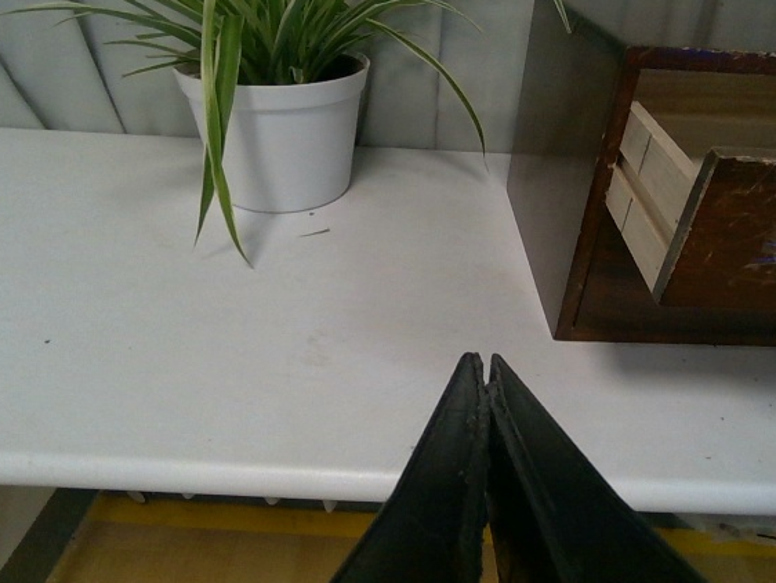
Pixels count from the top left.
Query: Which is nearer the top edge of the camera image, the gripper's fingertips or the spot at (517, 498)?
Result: The gripper's fingertips
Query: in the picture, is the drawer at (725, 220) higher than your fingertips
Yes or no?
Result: Yes
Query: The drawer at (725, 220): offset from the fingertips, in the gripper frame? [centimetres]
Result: Right by 11.5cm; down by 2.9cm; forward by 12.7cm
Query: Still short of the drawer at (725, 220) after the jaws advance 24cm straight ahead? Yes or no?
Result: No
